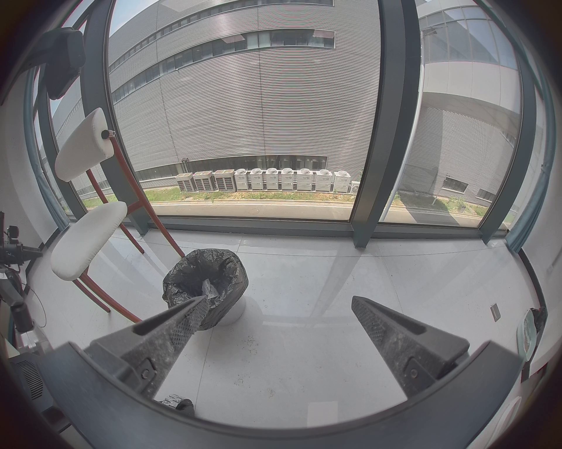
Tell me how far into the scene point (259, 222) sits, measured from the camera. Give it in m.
Maybe 0.891 metres.
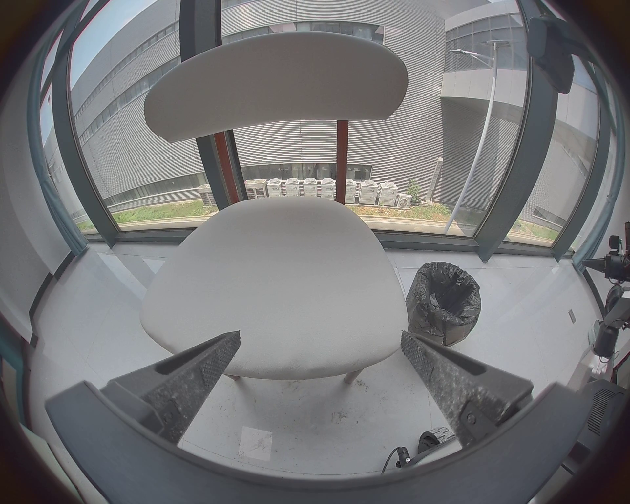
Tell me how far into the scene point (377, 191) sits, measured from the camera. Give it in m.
Maybe 0.761 metres.
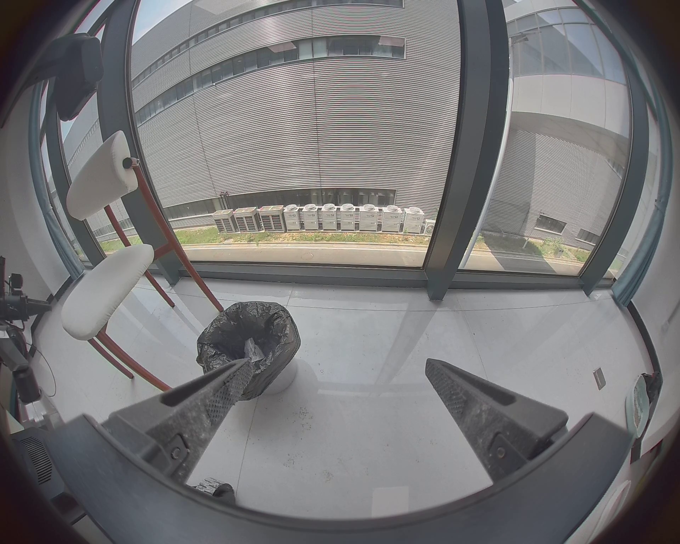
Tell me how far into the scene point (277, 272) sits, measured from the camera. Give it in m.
Maybe 0.886 metres.
